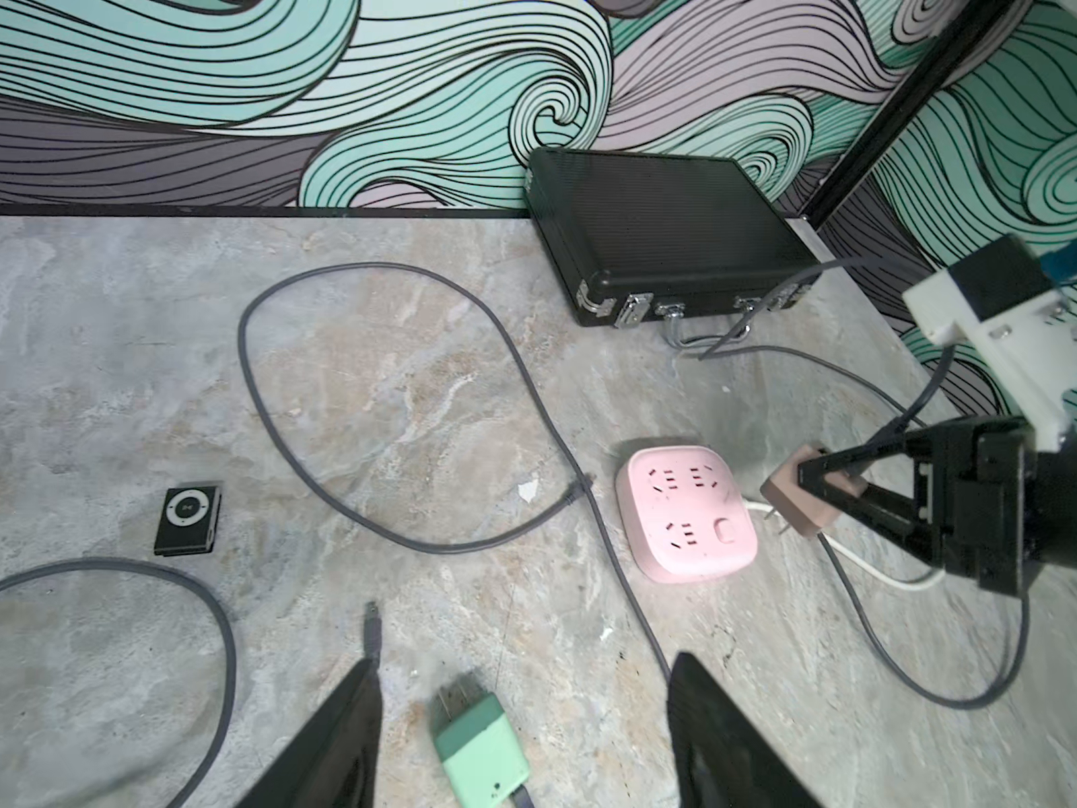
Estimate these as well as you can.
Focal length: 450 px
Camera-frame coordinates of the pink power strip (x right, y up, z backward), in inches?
4.9, -3.5, -13.3
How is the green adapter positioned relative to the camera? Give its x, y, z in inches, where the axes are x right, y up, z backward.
-0.8, -7.1, -9.7
